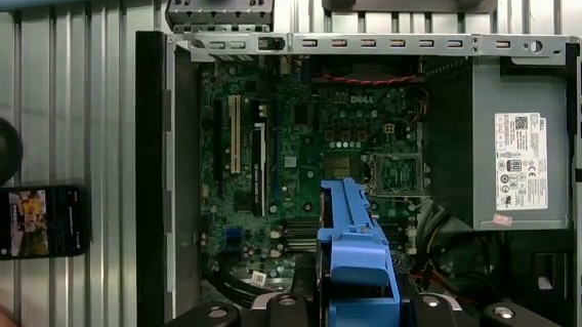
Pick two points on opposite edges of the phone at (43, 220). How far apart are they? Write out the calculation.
True span ≈ 7.8 cm
Edge pixels: (42, 187), (45, 256)
Span in pixels = √((45 − 42)² + (256 − 187)²) = 69 px
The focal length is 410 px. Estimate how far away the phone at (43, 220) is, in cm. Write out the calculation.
Depth = focal length × true span / span in pixels = 410 × 7.8 / 69 = 46.3 cm
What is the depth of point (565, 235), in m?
0.330
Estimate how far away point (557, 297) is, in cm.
34.2
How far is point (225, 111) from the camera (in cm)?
45.0
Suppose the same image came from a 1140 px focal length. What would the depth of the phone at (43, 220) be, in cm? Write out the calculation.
Depth = focal length × true span / span in pixels = 1140 × 7.8 / 69 = 128.9 cm
